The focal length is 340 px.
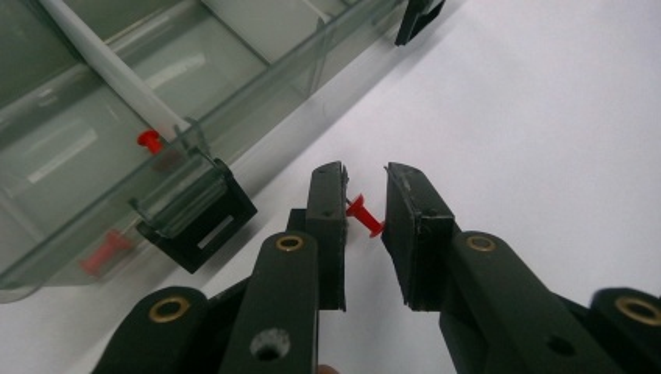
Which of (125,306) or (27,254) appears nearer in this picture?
(27,254)

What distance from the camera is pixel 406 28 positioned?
134mm

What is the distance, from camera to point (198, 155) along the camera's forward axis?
0.083 metres

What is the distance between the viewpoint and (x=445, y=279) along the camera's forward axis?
7.6cm

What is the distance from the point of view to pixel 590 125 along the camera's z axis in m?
0.158

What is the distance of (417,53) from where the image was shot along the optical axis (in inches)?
5.92

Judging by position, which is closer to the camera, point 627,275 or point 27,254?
point 27,254

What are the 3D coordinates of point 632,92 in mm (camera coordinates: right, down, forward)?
(152, -48, 169)

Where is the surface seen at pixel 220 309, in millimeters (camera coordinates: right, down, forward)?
(-21, 23, 63)

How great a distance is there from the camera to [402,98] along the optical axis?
14.2 centimetres

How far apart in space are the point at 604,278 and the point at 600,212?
0.092ft

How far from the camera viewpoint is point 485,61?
6.18 inches

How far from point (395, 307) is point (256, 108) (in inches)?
3.15

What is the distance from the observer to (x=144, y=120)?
0.117 meters

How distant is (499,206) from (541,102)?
60mm

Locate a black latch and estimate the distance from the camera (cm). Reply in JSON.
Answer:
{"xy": [198, 226], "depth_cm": 9.4}

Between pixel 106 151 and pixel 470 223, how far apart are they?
133mm

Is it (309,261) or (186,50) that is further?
(186,50)

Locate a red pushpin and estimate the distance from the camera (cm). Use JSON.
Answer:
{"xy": [364, 215], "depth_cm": 10.1}
